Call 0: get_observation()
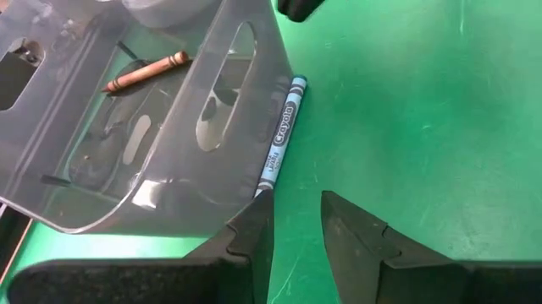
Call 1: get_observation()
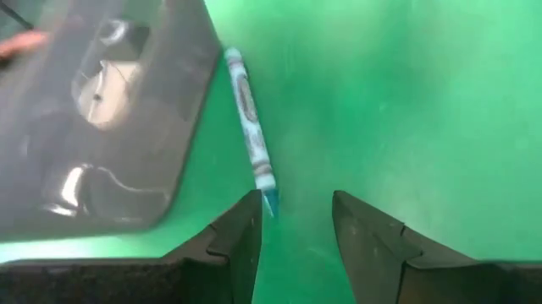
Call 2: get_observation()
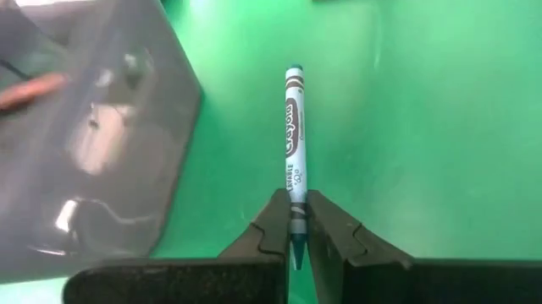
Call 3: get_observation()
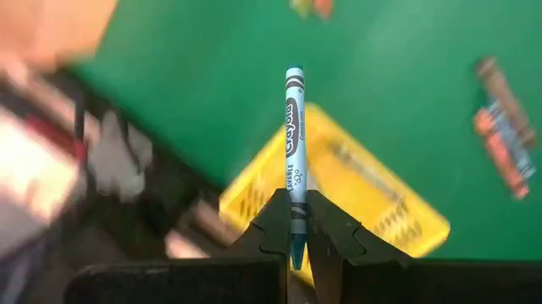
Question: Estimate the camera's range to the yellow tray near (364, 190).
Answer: Approx. 266 mm.

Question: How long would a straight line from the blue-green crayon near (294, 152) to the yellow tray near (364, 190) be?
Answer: Approx. 184 mm.

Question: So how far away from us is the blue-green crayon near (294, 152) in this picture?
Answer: Approx. 105 mm.

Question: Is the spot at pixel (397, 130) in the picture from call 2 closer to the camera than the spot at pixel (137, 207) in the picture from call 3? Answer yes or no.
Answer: Yes.

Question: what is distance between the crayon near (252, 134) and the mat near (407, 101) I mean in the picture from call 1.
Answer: Approx. 73 mm.

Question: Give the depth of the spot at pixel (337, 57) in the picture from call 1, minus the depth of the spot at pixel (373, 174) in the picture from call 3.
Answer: -111 mm.

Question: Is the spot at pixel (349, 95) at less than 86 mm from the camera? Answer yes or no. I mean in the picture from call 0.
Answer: No.

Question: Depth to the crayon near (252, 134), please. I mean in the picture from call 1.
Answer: Approx. 126 mm.

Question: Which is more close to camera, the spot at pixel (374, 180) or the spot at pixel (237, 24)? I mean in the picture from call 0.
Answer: The spot at pixel (237, 24).

